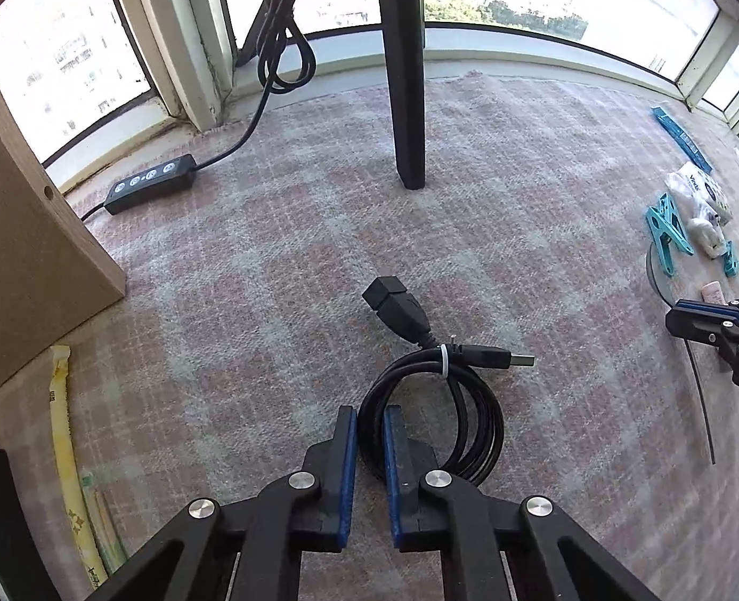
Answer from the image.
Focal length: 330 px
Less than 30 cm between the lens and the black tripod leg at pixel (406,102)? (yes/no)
Yes.

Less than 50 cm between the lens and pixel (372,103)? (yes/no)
Yes.

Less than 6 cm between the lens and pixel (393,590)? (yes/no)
No.

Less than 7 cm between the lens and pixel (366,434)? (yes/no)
No.

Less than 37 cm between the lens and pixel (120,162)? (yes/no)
Yes.

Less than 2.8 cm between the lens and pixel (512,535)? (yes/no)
No.

